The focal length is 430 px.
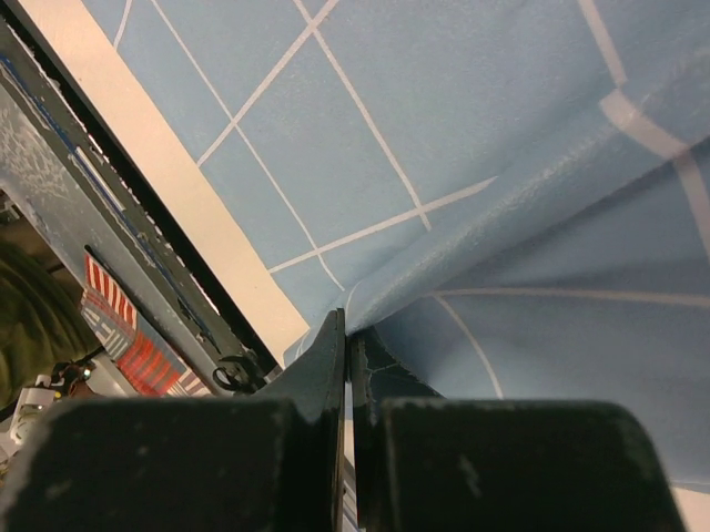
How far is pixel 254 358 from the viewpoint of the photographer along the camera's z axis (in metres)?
0.428

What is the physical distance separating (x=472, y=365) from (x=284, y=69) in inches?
6.33

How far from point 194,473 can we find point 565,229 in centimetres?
14.2

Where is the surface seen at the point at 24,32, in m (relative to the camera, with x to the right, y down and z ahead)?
(-0.261, -0.186, 0.340)

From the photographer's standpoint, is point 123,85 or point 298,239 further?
point 123,85

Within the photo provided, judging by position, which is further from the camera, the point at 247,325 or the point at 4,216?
the point at 4,216

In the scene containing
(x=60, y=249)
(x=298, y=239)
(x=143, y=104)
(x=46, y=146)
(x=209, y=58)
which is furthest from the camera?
(x=60, y=249)

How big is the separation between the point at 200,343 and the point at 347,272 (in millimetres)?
330

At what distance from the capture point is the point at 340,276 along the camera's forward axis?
247mm

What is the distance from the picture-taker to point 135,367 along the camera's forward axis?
2.593ft

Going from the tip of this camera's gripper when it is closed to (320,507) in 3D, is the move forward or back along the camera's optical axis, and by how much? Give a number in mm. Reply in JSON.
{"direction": "back", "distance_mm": 90}

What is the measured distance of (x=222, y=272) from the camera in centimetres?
35.5

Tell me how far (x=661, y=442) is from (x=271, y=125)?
0.712 ft

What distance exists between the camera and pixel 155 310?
1.822 ft

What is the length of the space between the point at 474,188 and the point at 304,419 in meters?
0.134

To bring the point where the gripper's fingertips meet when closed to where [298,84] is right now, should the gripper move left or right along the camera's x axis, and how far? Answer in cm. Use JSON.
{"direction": "left", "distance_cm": 2.2}

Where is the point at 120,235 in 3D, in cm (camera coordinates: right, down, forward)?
(-25.2, -3.4, 46.2)

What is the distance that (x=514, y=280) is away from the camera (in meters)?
0.170

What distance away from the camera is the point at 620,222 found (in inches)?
5.20

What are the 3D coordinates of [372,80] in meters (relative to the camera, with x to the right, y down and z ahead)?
(0.006, -0.070, 0.161)

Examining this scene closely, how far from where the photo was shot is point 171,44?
0.226m

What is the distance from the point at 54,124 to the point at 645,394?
1.639 ft

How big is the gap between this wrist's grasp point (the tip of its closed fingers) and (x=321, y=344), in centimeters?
4.1

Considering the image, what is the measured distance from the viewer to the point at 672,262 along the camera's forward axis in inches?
5.13

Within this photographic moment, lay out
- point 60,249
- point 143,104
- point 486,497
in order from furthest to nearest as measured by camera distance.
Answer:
point 60,249
point 143,104
point 486,497

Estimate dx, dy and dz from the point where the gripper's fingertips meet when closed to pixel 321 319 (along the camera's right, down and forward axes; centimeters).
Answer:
(-2.1, 1.8, 13.8)

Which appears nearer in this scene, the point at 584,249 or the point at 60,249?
the point at 584,249
